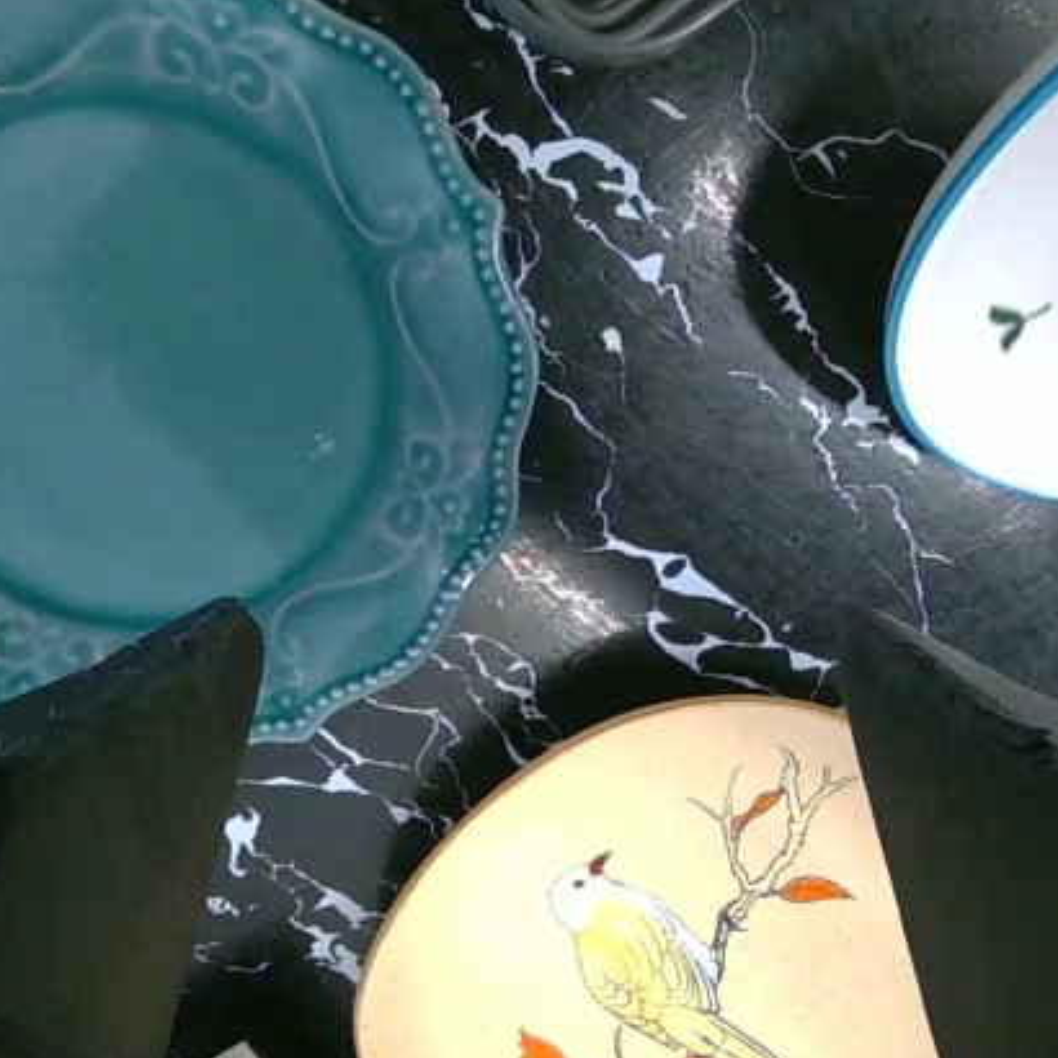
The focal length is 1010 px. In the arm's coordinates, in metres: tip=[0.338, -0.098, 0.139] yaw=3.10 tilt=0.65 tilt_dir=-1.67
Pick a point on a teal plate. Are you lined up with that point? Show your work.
Teal plate: pixel (130, 326)
Going straight down, the gripper lands at: (538, 468)
Error right in the image ≈ -0.104 m
Error up in the image ≈ 0.038 m
Image right, in the arm's axes = (cos(yaw), sin(yaw)) = (cos(3.10), sin(3.10)) = (-0.999, 0.042)
Image up, in the arm's axes = (-sin(yaw), cos(yaw)) = (-0.042, -0.999)
Move = error right × image right + error up × image up = -0.104 × (-0.999, 0.042) + 0.038 × (-0.042, -0.999) = (0.102, -0.042) m
Goal = tip + move = (0.338, -0.098) + (0.102, -0.042) = (0.440, -0.140) m
Length of the move = √(0.102² + (-0.042)²) = 0.110 m
Lined up (within 0.02 m)? 0.110 ≥ 0.02, so no
